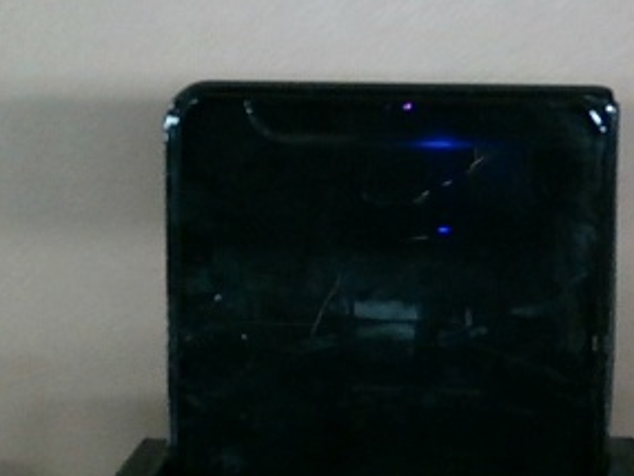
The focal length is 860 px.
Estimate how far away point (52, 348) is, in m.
0.19
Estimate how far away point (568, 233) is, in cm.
12.9
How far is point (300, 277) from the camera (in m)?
0.13
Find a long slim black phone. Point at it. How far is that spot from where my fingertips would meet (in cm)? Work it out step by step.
Where the fingertips would meet: at (387, 471), depth: about 16.4 cm
Long slim black phone: at (393, 249), depth: about 12.9 cm
Ahead = object depth - fingertip depth = 12.9 - 16.4 = -3.5 cm
Right of the fingertips: about 0.3 cm
Down from the fingertips: about -4.7 cm
Straight-line distance = sqrt(ahead^2 + right^2 + down^2) = sqrt((-3.5)^2 + 0.3^2 + (-4.7)^2) = 5.9 cm
